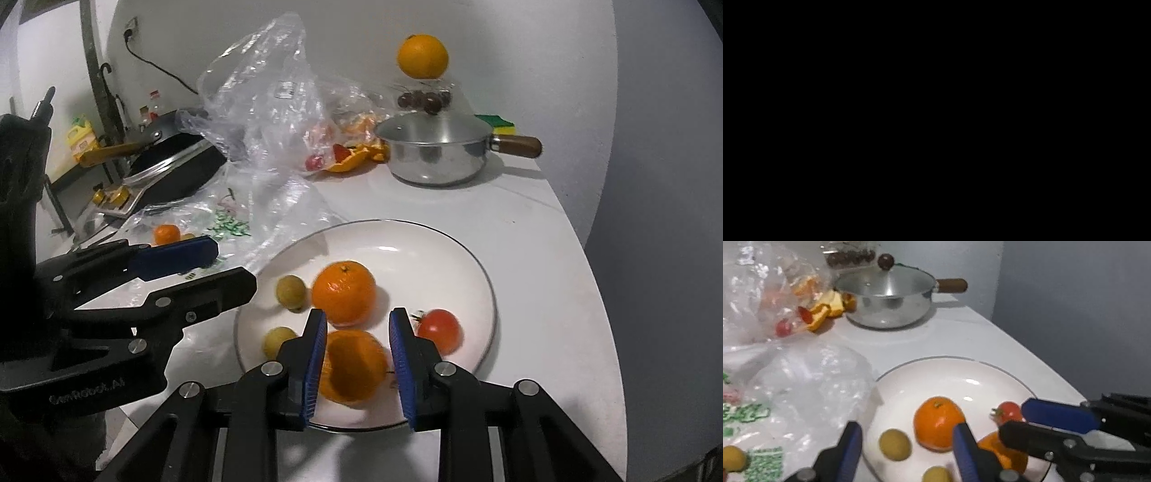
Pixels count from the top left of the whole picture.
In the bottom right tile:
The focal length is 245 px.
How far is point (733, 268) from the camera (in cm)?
27.1
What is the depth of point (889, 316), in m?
0.366
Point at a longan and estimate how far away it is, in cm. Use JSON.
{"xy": [894, 444], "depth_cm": 18.9}
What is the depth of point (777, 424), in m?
0.228
